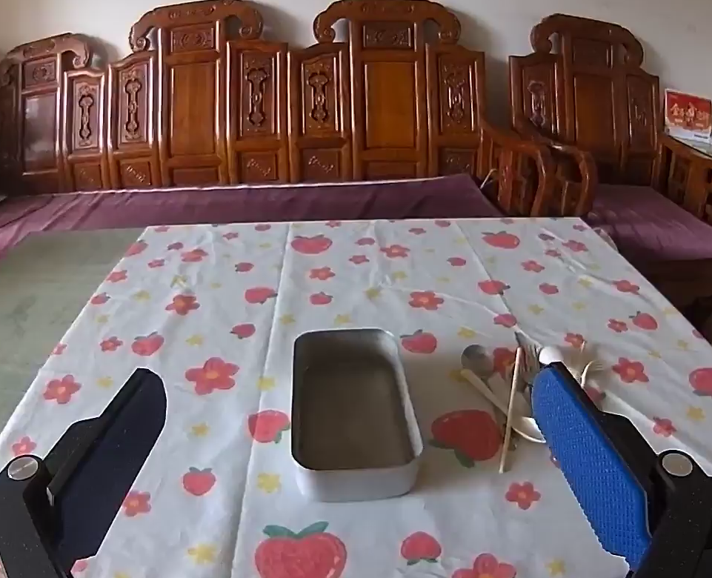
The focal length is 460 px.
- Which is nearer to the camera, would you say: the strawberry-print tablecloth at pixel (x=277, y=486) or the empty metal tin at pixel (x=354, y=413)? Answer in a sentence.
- Looking at the strawberry-print tablecloth at pixel (x=277, y=486) and the empty metal tin at pixel (x=354, y=413), the camera sits closer to the strawberry-print tablecloth.
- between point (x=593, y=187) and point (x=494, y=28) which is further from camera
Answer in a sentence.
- Of point (x=593, y=187) and point (x=494, y=28), the one with the larger depth is point (x=494, y=28).
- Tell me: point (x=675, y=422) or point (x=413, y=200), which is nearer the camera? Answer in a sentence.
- In the comparison between point (x=675, y=422) and point (x=413, y=200), the closer to the camera is point (x=675, y=422).
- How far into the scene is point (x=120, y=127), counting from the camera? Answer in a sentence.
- The camera is separated from point (x=120, y=127) by 147.5 centimeters.
